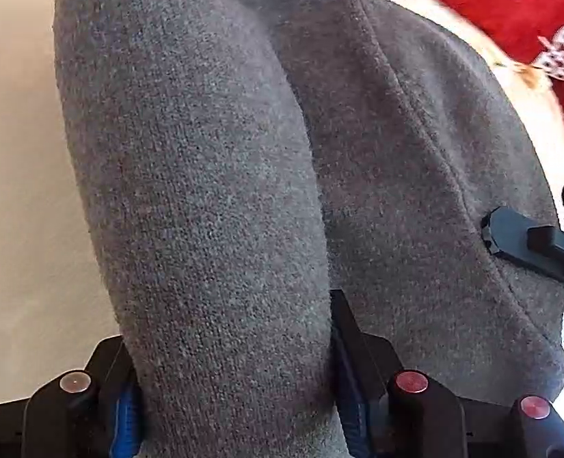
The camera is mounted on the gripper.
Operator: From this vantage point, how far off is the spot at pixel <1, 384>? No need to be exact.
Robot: 16 cm.
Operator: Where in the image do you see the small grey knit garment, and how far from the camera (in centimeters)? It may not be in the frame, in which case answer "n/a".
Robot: <215, 171>, 9 cm
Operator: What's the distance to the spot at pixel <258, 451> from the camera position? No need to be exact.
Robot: 8 cm.
